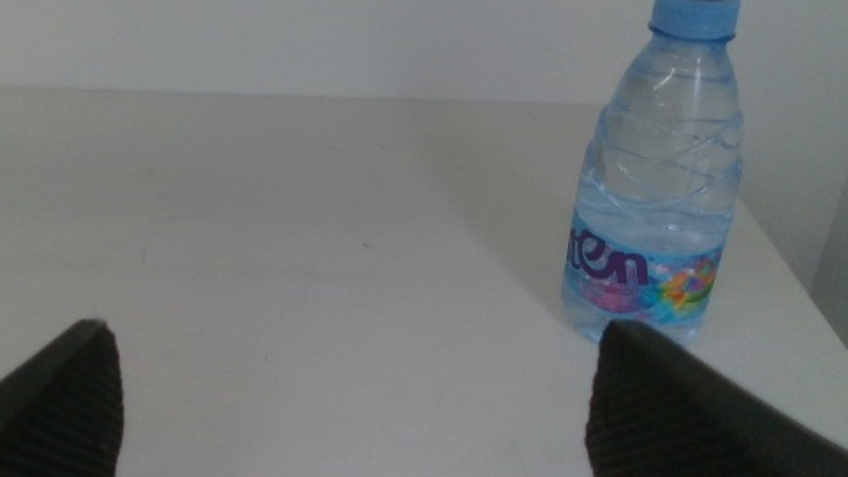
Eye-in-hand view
tool tip to the blue cap ... 9.7 inches.
the bottle forward separation from the fingertips along the gripper's pointing direction ... 8.1 inches.
the bottle lateral offset from jaws ... 5.2 inches to the right.
